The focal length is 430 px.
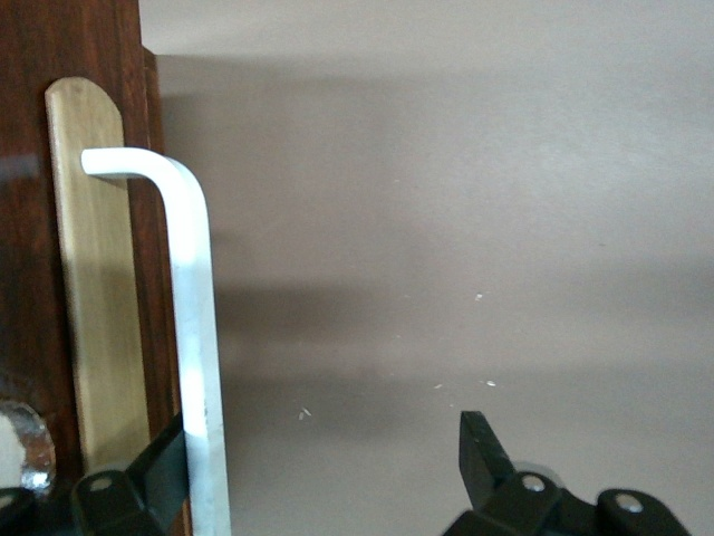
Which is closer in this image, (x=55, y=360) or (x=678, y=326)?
(x=55, y=360)

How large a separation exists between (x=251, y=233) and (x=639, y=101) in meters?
0.239

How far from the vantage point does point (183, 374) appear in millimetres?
124

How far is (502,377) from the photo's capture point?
263mm

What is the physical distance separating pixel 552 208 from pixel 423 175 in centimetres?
7.7

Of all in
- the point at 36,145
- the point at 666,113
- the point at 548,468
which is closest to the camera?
the point at 36,145

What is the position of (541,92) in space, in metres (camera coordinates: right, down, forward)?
(0.103, -0.103, 0.245)

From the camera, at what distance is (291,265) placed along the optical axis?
0.274 meters

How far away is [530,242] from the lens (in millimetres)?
254

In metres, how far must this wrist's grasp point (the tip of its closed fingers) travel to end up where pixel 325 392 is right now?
0.116

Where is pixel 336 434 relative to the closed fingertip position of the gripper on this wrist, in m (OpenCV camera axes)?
(-0.005, 0.043, 0.116)

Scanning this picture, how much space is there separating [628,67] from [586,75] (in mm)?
22

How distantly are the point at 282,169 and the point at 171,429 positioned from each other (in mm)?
177

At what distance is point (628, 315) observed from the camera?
0.820 ft

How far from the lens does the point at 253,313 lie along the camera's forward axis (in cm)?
28.0

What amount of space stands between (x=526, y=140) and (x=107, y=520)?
0.829 ft

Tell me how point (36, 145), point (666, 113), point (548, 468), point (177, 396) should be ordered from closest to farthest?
point (36, 145) < point (177, 396) < point (666, 113) < point (548, 468)

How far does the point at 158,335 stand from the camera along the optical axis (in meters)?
0.172

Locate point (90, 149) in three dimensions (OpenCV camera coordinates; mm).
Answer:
(-83, -38, 132)

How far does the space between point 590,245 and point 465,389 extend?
113mm

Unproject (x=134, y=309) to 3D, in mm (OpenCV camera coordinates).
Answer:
(-77, 13, 147)

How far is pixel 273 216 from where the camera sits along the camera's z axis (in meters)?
0.272

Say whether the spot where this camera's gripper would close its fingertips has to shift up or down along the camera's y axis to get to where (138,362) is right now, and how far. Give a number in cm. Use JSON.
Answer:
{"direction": "up", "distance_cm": 3.1}

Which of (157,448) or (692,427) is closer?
(157,448)

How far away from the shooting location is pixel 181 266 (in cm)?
12.1

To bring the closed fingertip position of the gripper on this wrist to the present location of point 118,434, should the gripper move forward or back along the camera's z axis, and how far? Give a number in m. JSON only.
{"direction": "back", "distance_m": 0.027}

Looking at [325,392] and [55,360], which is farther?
[325,392]
